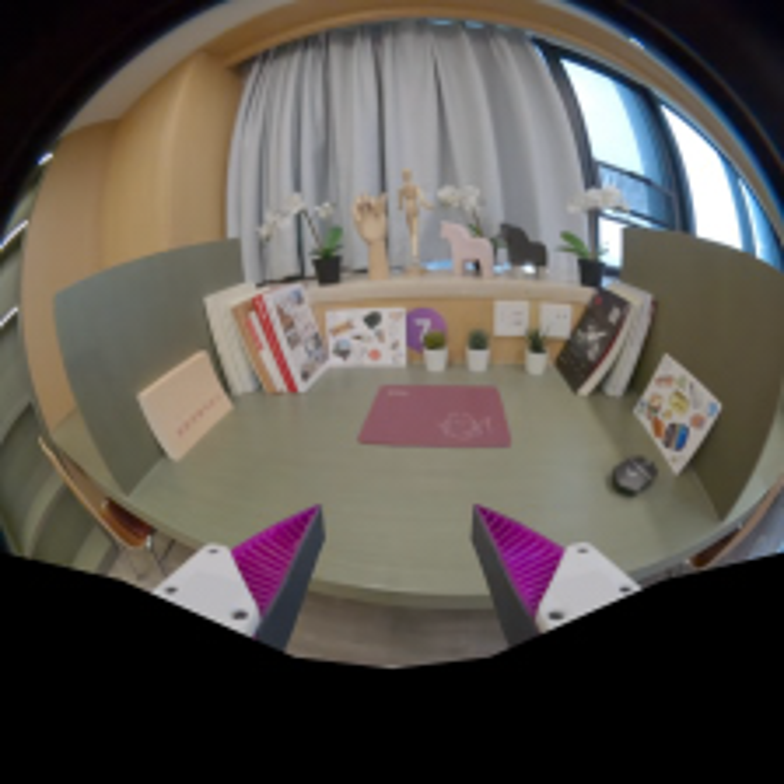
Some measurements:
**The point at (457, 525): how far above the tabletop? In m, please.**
Relative to the tabletop, the height of the point at (457, 525) is 0.000 metres.

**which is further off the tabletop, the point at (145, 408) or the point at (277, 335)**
The one that's higher is the point at (277, 335).

